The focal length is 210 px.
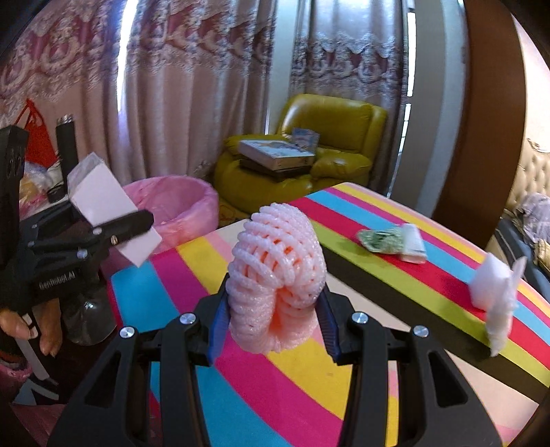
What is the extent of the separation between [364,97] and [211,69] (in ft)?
3.966

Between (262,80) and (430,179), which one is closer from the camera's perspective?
(430,179)

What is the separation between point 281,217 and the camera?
0.375ft

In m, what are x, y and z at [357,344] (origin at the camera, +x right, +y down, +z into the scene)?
(0.031, 0.044, 0.066)

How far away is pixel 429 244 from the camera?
0.324 m

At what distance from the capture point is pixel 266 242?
0.098 meters

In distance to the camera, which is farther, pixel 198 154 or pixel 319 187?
pixel 198 154

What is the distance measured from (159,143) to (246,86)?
799 mm

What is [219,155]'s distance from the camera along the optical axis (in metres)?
1.498

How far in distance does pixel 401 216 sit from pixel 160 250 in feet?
1.537

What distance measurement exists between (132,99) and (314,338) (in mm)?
1130

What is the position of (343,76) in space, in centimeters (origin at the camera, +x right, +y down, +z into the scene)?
(59.5, -130.2, 144.0)

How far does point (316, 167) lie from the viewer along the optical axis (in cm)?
101.8

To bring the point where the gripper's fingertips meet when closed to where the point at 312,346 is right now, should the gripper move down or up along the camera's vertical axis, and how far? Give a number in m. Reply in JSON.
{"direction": "down", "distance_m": 0.078}

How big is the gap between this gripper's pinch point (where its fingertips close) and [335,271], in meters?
0.159

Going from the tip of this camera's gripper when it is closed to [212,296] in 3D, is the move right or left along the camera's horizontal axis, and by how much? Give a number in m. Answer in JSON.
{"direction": "left", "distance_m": 0.031}

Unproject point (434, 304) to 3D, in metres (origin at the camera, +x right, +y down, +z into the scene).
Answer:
(0.214, 0.105, 0.210)

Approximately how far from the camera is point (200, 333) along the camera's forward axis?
73 millimetres

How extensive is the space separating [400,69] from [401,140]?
603mm

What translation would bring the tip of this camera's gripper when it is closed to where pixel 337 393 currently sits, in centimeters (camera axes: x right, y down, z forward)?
(5.2, 10.7, 0.4)

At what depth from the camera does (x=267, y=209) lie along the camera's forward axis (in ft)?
0.394

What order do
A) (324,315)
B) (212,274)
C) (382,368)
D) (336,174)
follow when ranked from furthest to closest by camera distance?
(336,174), (212,274), (324,315), (382,368)

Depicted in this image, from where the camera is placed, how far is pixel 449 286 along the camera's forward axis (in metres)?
0.234

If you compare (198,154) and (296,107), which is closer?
(198,154)

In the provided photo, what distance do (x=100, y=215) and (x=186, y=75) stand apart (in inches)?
48.77

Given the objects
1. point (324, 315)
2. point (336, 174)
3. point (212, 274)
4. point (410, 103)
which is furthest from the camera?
point (410, 103)

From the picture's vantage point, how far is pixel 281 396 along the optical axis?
5.21 inches
